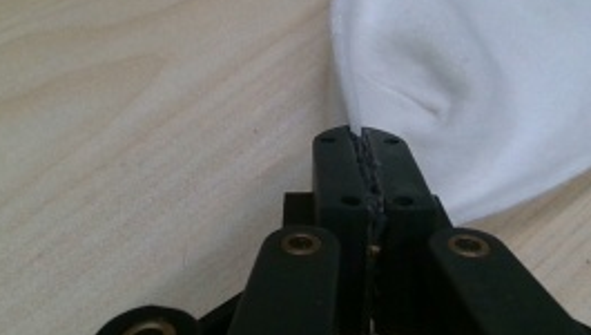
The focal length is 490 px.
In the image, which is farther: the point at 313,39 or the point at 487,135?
the point at 313,39

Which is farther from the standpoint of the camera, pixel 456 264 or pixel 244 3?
pixel 244 3

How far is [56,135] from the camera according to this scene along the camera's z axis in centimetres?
12.1

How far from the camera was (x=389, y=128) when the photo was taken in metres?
0.11

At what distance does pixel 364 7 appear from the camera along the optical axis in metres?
0.12

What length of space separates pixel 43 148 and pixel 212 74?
0.04m

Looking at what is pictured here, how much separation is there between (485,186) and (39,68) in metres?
0.11

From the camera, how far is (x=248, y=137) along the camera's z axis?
0.398 ft

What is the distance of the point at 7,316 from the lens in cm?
10.5

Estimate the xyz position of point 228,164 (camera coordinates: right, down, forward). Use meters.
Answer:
(-0.016, -0.001, 0.119)

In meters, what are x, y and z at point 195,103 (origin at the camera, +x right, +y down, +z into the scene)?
(-0.026, -0.016, 0.125)

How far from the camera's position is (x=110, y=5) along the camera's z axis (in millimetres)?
136

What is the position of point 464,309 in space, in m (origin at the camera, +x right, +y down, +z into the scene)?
(0.021, 0.018, 0.060)

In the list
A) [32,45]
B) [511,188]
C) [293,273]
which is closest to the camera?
[293,273]

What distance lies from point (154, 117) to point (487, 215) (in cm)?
8.2

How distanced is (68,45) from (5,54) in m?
0.02

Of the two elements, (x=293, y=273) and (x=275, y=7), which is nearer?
(x=293, y=273)

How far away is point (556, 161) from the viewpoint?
0.10 meters

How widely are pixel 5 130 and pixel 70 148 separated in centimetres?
1.7

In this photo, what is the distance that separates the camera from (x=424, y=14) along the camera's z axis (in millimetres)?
120

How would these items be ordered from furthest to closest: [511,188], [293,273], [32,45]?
[32,45] > [511,188] > [293,273]

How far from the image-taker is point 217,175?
11.7 cm

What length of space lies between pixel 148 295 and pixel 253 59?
65 mm
